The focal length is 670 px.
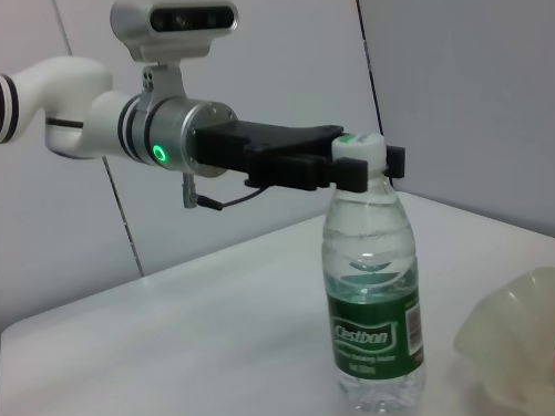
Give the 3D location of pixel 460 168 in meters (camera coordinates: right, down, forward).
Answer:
(0.234, -0.050, 0.872)

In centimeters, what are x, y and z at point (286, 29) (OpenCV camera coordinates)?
(1.2, -24.5, 92.4)

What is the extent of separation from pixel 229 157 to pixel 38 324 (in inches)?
19.82

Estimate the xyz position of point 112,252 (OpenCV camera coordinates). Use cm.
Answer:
(-22.4, 6.1, 90.5)

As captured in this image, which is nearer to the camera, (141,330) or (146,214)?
(141,330)

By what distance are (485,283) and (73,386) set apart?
0.422 metres

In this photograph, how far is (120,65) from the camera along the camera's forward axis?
0.852 metres

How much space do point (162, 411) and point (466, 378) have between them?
0.258 m

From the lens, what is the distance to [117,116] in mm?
529

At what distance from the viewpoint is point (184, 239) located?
0.939 meters

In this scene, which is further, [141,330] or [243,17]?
[243,17]

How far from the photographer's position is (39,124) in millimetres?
841

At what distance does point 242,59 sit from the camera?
91.1 centimetres

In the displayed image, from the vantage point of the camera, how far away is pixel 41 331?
817 mm

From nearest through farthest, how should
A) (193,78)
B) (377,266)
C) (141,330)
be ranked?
1. (377,266)
2. (141,330)
3. (193,78)

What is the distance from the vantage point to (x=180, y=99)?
50.9 cm

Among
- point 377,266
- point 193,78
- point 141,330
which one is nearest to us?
point 377,266

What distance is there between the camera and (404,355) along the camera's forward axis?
468 mm

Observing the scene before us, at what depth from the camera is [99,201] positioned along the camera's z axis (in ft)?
2.903

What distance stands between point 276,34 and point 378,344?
1.864ft

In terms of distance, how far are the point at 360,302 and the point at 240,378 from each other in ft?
0.638

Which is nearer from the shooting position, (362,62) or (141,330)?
(141,330)
